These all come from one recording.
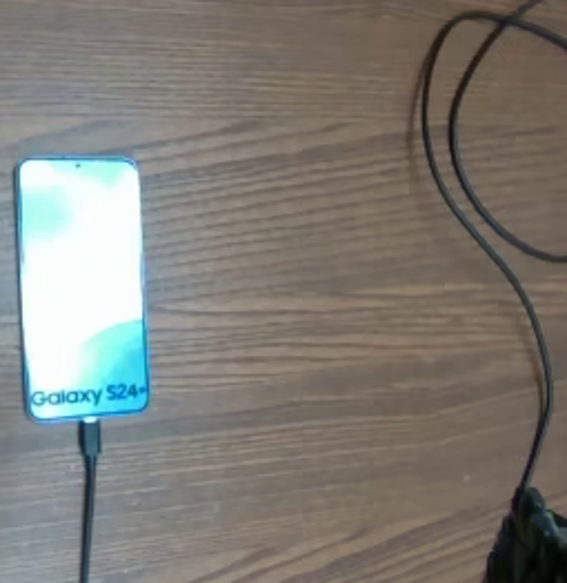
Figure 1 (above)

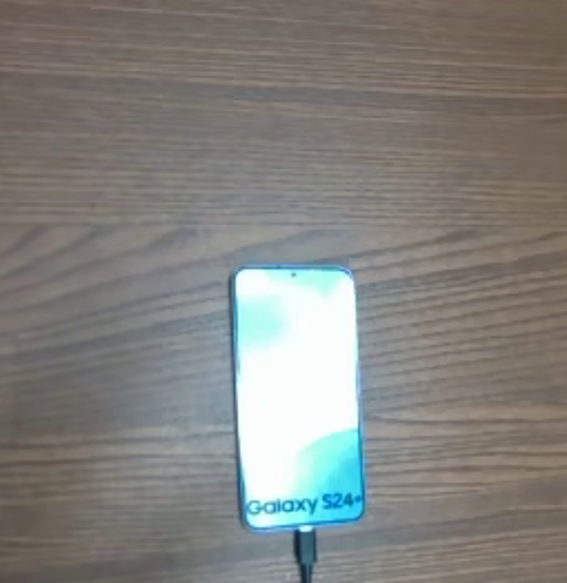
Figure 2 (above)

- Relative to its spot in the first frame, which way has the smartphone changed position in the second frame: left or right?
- Right.
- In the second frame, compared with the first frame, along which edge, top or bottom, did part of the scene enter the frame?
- Top.
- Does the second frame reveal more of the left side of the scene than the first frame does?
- Yes.
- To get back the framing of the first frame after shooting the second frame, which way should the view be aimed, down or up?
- Down.
